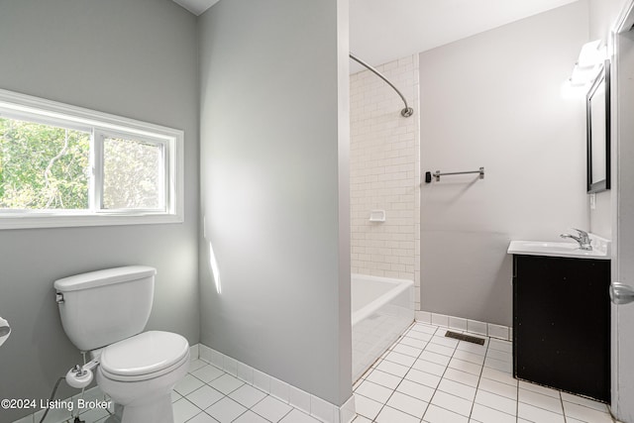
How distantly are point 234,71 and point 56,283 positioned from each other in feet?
5.46

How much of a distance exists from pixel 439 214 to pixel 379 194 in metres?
0.64

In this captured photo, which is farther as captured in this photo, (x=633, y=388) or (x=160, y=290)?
(x=160, y=290)

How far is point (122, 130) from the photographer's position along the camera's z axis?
1996 millimetres

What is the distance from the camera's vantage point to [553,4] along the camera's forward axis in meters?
2.34

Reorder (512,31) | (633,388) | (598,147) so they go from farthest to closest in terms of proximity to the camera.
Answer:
1. (512,31)
2. (598,147)
3. (633,388)

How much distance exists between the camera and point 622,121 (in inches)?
60.6

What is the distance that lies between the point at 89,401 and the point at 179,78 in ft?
7.23

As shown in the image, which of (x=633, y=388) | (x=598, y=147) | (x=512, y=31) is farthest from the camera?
(x=512, y=31)

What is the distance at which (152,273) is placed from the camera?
6.15 feet

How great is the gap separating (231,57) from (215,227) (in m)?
1.23

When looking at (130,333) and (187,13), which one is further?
(187,13)

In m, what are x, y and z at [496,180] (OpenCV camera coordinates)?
(1.57, -0.27, 2.62)

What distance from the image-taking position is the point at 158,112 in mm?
2137

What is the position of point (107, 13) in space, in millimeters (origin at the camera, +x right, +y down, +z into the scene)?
(-1316, -1244, 1878)

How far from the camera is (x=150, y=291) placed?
1863 mm

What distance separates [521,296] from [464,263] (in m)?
0.83

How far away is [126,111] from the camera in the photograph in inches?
77.3

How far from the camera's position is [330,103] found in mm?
1604

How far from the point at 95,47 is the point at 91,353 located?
1790 millimetres

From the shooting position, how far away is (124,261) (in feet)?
6.36

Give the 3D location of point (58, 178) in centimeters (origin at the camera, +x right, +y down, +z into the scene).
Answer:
(-154, -20, 179)

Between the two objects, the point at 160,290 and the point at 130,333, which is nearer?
the point at 130,333
